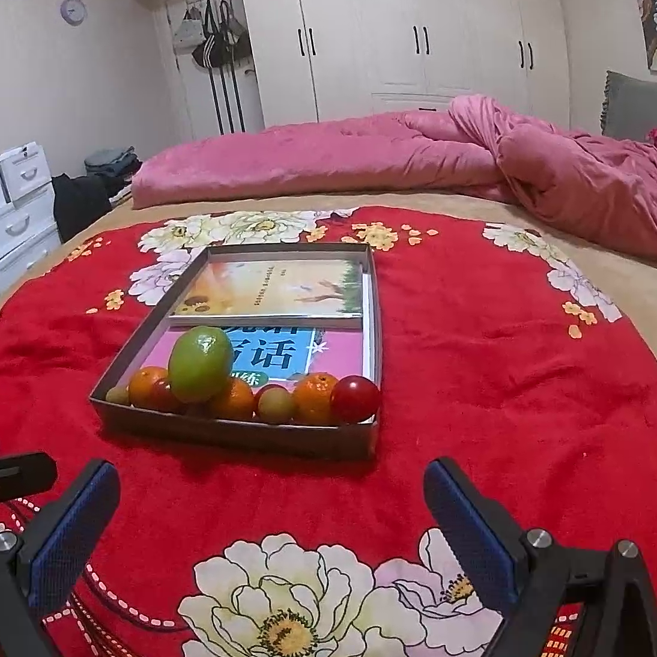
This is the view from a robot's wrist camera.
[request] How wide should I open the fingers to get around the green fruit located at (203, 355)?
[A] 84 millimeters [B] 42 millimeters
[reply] B
